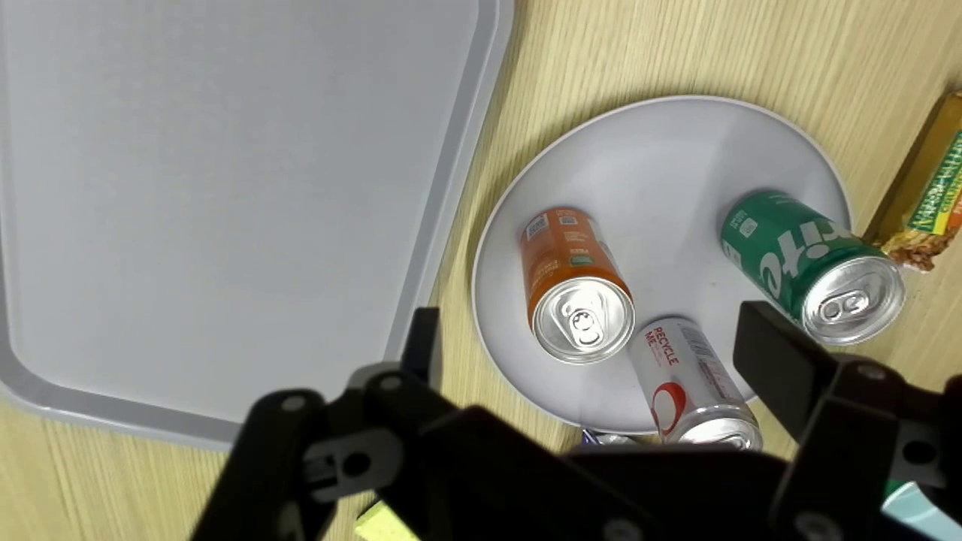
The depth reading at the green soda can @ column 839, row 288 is 0.283 metres.
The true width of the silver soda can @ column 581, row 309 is 0.051 metres.
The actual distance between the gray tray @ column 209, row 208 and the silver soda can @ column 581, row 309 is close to 0.252 metres.
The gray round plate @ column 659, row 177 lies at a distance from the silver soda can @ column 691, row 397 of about 0.141 metres.
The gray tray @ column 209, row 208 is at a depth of 0.363 metres.
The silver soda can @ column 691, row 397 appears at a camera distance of 0.335 metres.
